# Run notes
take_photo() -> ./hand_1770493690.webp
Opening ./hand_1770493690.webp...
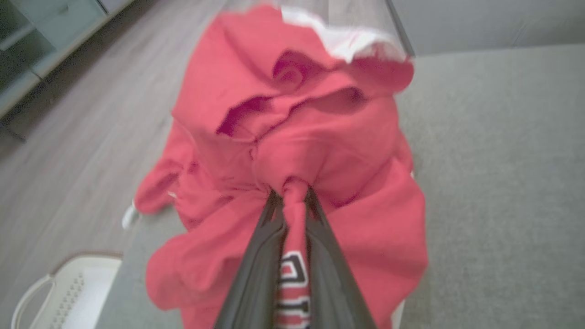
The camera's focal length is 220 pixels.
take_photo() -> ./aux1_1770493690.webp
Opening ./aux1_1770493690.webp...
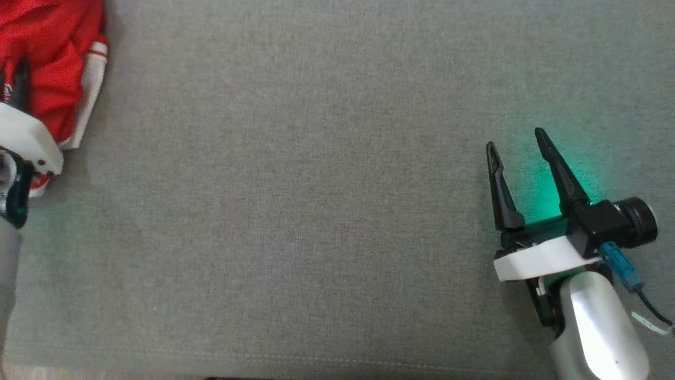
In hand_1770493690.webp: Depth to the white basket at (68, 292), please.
45.8cm
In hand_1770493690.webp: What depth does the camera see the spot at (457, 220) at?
14.2cm
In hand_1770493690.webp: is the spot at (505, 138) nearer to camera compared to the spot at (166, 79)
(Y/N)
Y
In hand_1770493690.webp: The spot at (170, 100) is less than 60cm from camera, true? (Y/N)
N
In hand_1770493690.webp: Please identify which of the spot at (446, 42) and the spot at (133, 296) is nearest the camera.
The spot at (133, 296)
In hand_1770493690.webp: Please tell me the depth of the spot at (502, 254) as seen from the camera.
12.5cm
